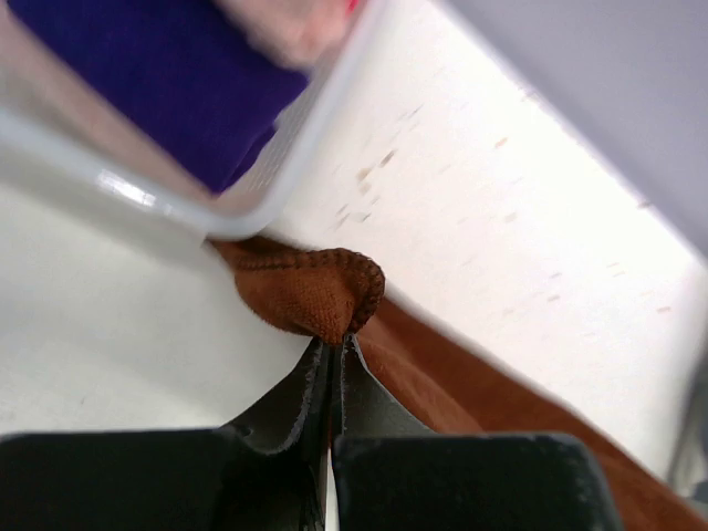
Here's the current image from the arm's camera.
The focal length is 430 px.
For this photo, is pixel <311, 404> or the point @ <144, 77> closer to the camera?
Answer:
Pixel <311, 404> is closer to the camera.
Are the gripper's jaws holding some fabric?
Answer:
Yes, the jaws are pinching a piece of fabric.
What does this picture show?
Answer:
A black gripper pinches the edge of a brown cloth on a scuffed white surface, beside a translucent container holding purple and pink folded cloths.
Pixel <311, 404> and the point @ <144, 77>: distance?
Answer:
Looks like 211 mm.
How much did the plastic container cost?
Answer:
The photo doesn't show what the container cost, so I can't tell.
